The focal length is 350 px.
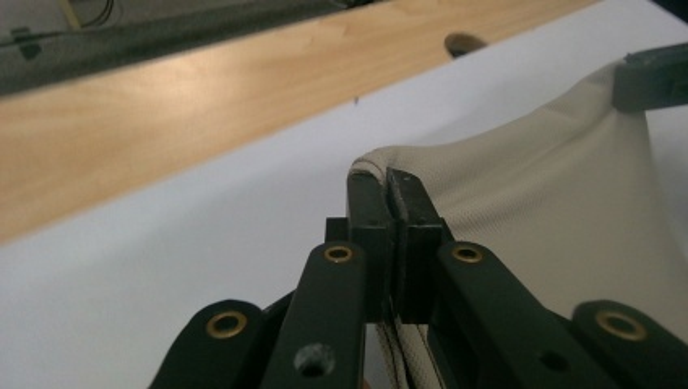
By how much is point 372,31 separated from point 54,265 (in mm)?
267

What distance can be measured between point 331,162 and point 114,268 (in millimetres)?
110

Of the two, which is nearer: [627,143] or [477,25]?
[627,143]

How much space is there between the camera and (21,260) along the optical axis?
0.454ft

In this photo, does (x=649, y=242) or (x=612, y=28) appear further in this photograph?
(x=612, y=28)

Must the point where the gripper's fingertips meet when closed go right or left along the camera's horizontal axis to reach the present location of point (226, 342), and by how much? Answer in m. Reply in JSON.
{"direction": "left", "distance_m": 0.029}

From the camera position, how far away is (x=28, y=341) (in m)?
0.125

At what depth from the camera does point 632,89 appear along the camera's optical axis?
170mm

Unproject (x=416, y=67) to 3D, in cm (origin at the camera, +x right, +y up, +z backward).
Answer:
(5.8, 10.2, -28.2)

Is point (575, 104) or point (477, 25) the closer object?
point (575, 104)

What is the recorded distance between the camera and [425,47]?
298 mm

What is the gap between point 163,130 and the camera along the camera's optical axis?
0.677 feet

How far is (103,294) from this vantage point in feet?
0.450

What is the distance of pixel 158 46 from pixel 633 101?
1.412 m

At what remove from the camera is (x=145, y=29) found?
125.7 centimetres

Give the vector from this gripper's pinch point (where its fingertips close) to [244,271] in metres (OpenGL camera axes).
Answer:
(-0.053, -0.031, -0.040)

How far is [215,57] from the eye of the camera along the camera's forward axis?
245mm

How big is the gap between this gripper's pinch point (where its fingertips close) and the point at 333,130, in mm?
101

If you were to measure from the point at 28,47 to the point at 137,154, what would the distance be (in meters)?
1.364

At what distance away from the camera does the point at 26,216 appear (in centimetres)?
16.7

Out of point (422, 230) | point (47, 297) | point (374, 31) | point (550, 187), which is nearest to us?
point (422, 230)

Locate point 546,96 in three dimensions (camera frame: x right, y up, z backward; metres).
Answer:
(0.150, 0.073, -0.260)

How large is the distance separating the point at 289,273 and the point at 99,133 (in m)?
0.140

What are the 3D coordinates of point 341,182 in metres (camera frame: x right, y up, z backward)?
(-0.001, 0.007, -0.186)

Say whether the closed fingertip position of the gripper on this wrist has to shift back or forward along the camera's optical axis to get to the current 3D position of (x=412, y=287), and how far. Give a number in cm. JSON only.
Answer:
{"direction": "back", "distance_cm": 2.8}

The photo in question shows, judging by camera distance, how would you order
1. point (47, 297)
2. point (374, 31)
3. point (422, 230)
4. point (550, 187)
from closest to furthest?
point (422, 230) < point (47, 297) < point (550, 187) < point (374, 31)

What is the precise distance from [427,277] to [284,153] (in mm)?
125
